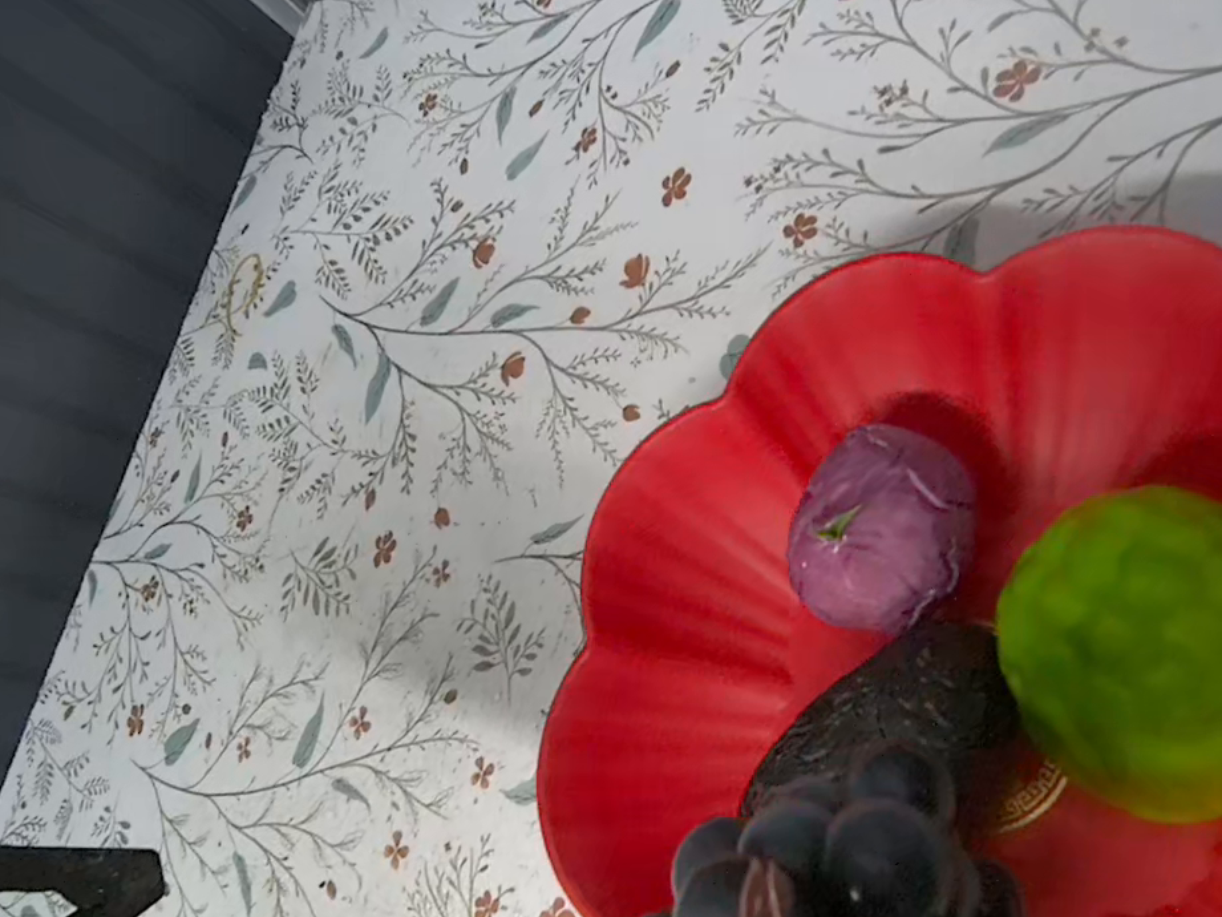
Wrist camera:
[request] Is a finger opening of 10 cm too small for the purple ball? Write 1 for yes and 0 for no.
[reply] 0
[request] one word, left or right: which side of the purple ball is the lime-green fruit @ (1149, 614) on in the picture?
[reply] right
